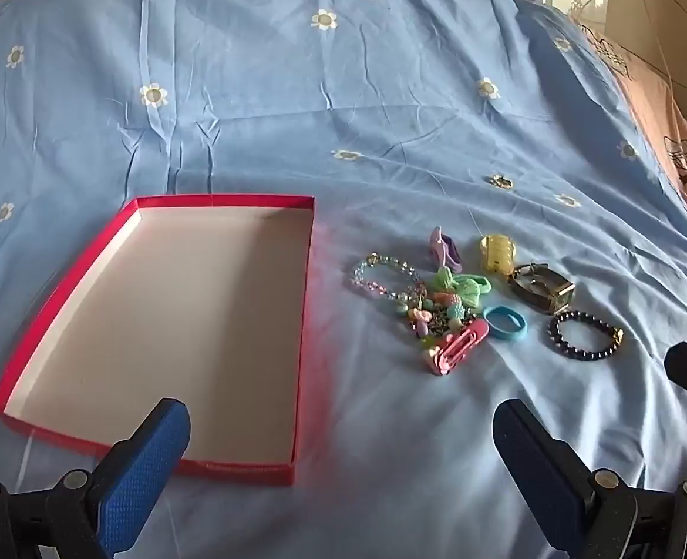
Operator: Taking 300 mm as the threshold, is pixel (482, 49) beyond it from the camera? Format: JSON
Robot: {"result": true}
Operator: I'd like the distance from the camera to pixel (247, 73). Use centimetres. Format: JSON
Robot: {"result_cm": 51.5}
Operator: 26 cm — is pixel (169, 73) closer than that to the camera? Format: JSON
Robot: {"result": false}
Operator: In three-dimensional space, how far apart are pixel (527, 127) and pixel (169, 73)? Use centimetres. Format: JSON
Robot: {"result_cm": 63.8}
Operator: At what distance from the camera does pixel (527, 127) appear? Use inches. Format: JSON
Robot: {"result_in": 22.9}
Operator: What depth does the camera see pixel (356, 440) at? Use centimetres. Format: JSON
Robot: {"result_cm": 18.3}
